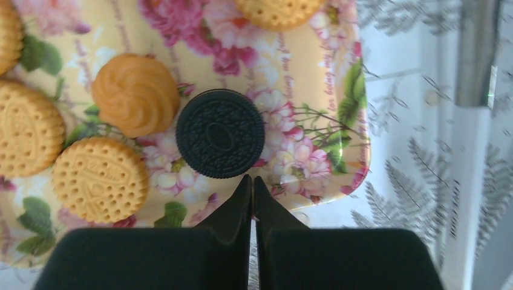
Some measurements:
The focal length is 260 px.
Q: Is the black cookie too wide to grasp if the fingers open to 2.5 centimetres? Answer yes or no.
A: Yes.
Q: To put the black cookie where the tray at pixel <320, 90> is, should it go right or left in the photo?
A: Right.
